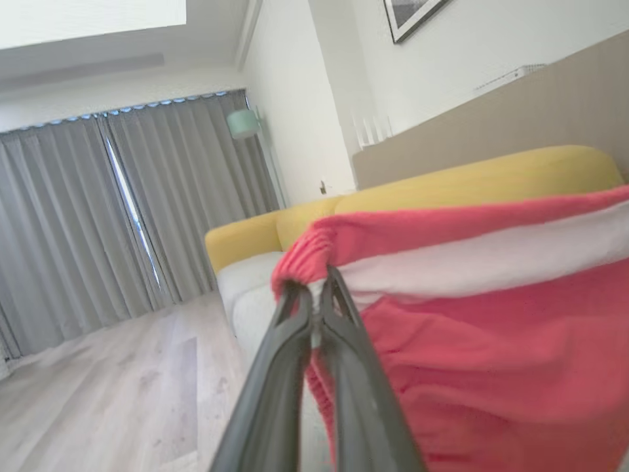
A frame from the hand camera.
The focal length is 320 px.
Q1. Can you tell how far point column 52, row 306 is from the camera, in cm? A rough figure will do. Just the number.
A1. 292

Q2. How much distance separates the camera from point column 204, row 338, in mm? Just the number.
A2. 2036

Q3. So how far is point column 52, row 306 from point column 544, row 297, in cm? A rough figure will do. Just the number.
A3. 384

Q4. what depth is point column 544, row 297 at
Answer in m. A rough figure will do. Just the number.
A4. 0.13

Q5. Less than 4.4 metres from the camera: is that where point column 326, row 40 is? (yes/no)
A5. Yes

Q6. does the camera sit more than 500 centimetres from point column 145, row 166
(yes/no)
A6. No

